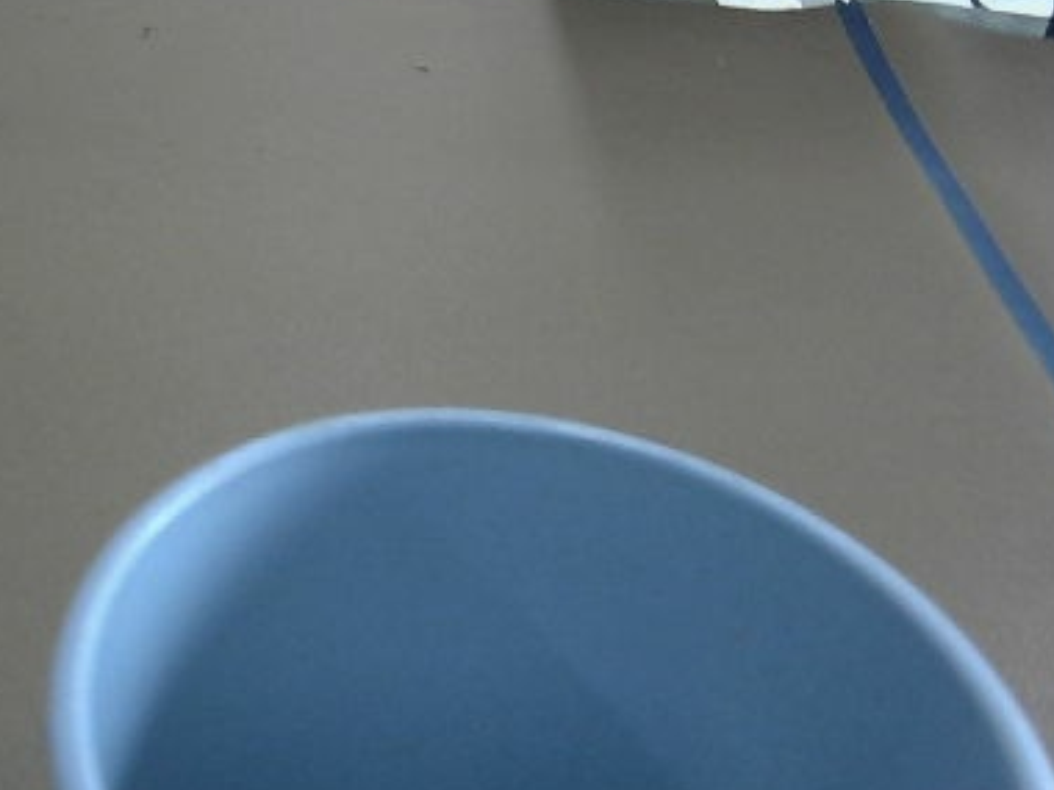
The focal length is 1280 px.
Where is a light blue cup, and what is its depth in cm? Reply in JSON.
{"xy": [411, 672], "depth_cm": 15.0}
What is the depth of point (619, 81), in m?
0.472
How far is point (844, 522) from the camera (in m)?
0.290
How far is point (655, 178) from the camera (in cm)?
41.4
